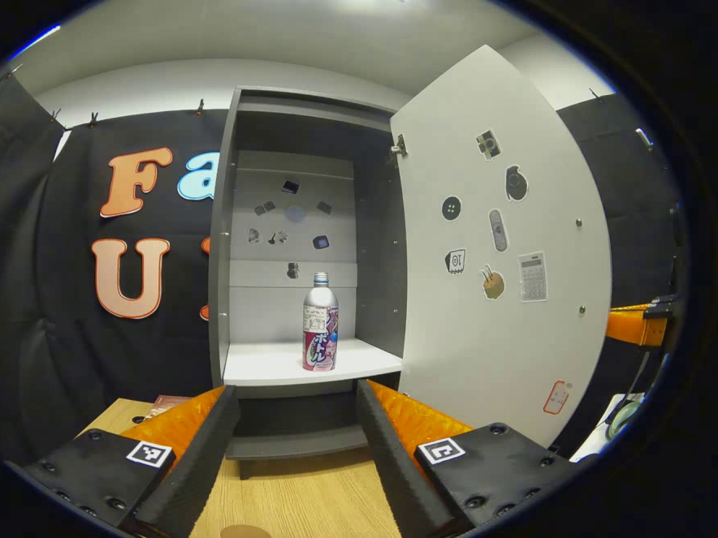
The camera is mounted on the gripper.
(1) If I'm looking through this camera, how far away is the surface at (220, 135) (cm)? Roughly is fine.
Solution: 77
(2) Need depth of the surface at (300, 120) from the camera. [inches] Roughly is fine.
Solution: 19
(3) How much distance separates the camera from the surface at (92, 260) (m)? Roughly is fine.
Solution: 0.54
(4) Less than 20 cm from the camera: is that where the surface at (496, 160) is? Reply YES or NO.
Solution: NO
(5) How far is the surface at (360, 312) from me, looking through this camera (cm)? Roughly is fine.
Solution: 73
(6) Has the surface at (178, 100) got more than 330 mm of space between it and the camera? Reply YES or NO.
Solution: YES
